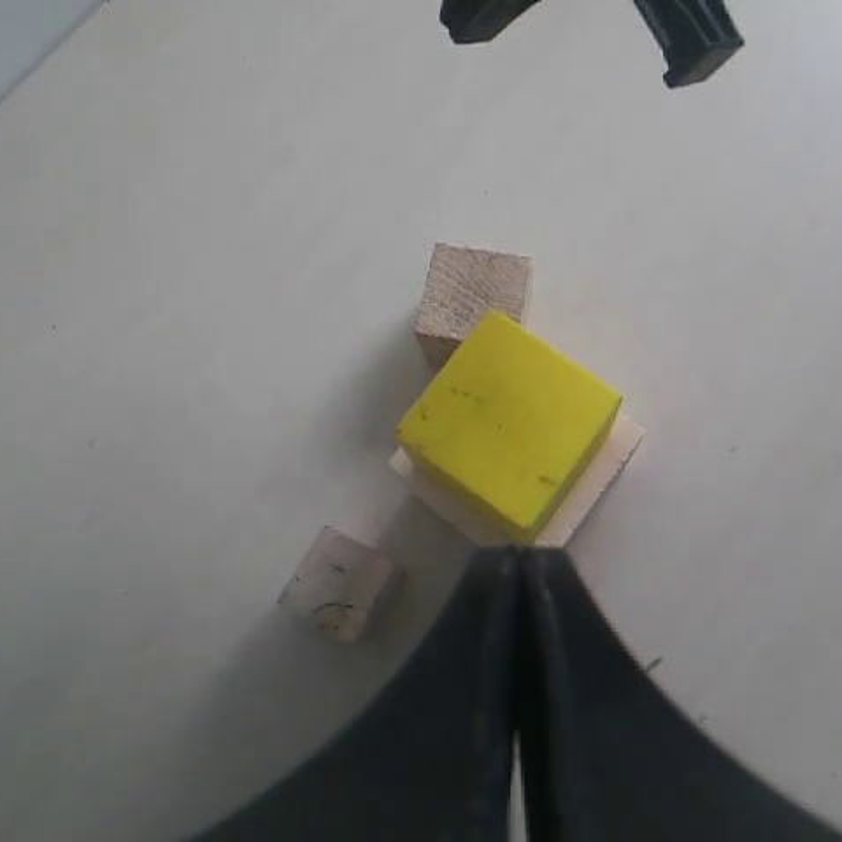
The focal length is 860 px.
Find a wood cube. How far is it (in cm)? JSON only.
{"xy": [342, 579], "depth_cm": 38.9}
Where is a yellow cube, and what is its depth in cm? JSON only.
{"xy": [511, 421], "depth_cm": 30.4}
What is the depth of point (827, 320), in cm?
46.3
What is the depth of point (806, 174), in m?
0.488
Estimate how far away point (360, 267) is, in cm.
47.3
